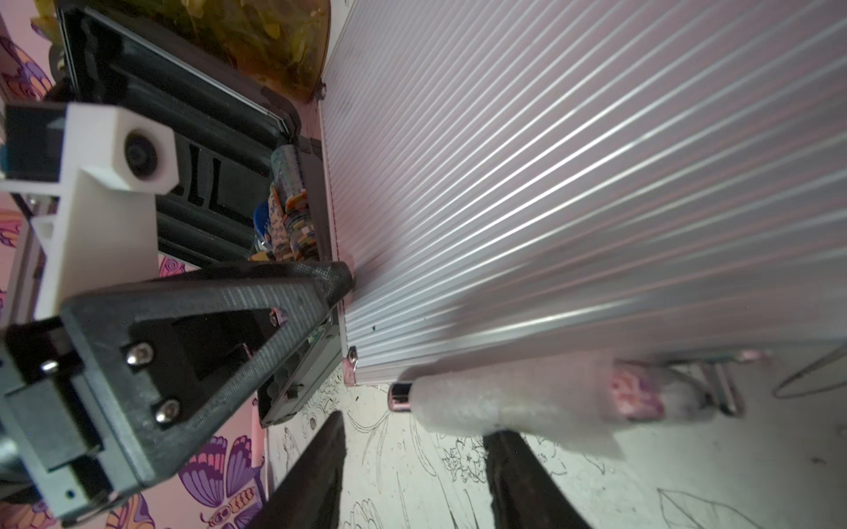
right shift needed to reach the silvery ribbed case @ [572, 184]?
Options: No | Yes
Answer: Yes
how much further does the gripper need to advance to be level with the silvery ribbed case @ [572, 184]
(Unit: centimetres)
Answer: 1.1 cm.
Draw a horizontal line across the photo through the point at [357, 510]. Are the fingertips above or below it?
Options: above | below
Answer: above
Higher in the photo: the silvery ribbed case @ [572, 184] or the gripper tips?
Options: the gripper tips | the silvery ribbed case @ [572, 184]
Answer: the silvery ribbed case @ [572, 184]
